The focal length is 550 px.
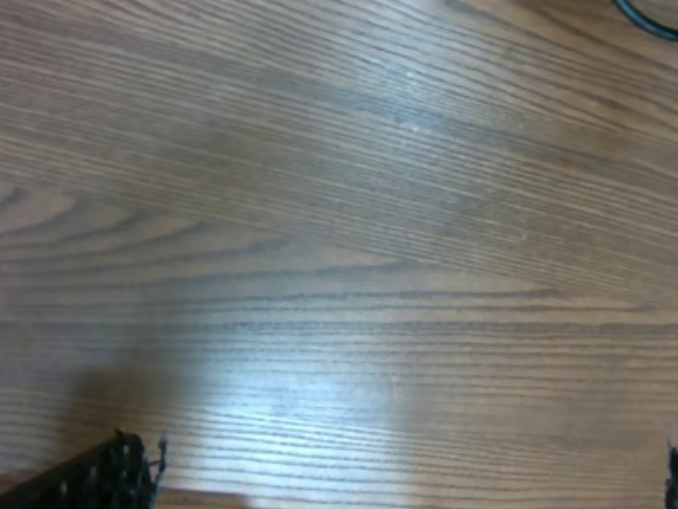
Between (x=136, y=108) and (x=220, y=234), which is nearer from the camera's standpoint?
(x=136, y=108)

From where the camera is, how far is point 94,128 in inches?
12.37

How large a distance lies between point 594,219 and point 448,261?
101 millimetres

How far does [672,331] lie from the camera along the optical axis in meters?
0.361

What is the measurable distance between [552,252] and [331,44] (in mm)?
186

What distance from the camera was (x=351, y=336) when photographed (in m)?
0.352

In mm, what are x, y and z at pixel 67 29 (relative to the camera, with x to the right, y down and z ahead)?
(-135, -113, 301)

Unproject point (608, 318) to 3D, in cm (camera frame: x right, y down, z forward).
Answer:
(18.8, 4.4, 35.7)

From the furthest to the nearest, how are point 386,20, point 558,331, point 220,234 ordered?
1. point 558,331
2. point 220,234
3. point 386,20

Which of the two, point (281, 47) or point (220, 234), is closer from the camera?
point (281, 47)

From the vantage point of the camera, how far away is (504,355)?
36.1 cm

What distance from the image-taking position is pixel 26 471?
0.367 metres

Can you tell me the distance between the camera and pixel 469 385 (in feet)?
1.200

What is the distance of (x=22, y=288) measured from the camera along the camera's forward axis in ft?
1.101

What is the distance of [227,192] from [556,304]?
0.728 ft

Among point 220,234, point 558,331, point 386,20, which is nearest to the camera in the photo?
point 386,20

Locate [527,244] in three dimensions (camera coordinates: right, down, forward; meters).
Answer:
(0.122, -0.007, 0.340)

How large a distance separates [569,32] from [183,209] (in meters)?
0.246

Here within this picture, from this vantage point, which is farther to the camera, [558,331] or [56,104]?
[558,331]

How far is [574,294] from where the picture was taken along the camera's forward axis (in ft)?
1.151

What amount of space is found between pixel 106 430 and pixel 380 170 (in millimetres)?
236

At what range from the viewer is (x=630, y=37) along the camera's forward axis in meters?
0.308

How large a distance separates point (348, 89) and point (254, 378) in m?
0.187
